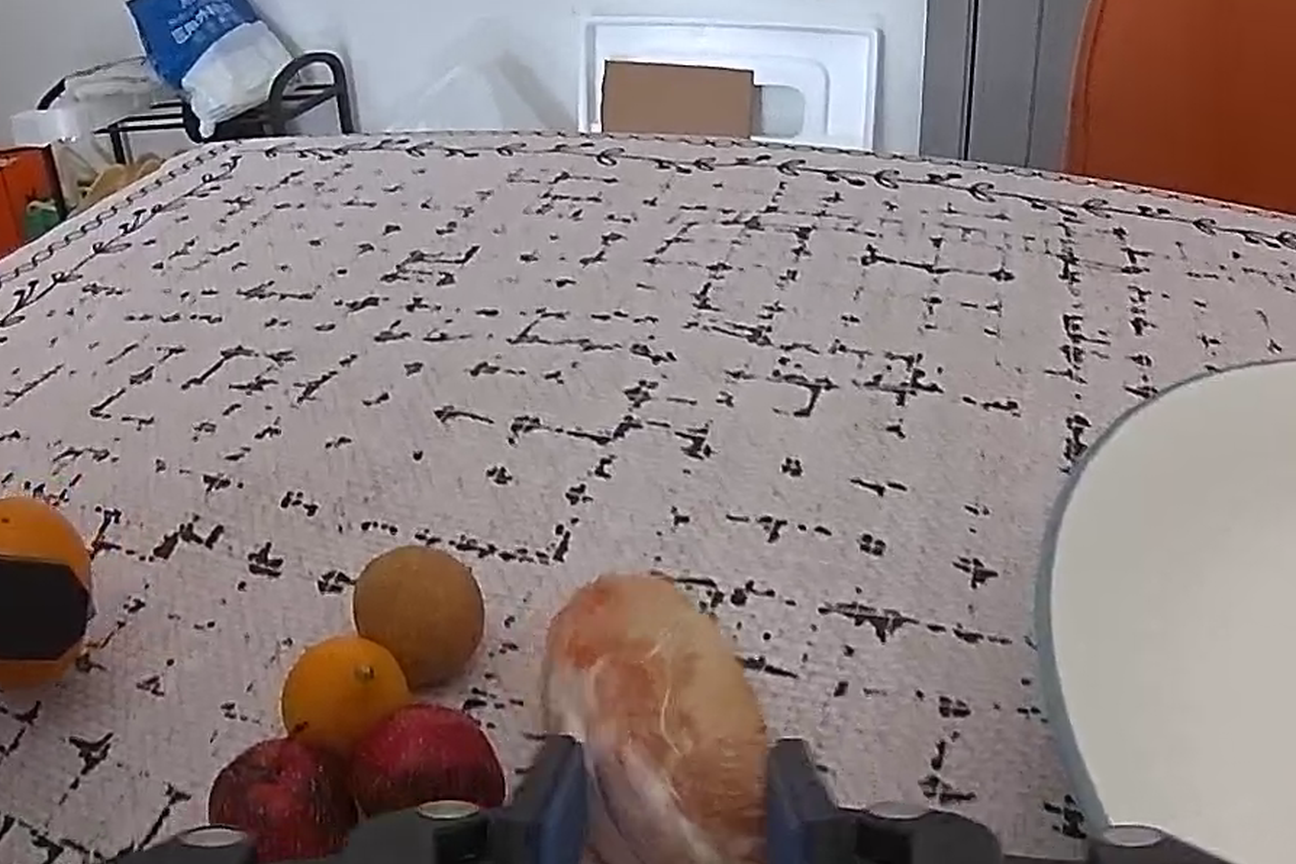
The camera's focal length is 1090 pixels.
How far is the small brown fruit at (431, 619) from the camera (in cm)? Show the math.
Real size: about 2.6 cm
Opposite edges: (373, 561), (471, 659)
Apparent size = sqrt((471 - 373)^2 + (659 - 561)^2) = 139 px
Depth = focal length * real size / apparent size = 1090 * 2.6 / 139 = 20.4 cm
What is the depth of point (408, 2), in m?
1.663
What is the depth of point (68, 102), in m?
1.725
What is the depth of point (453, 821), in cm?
9.4
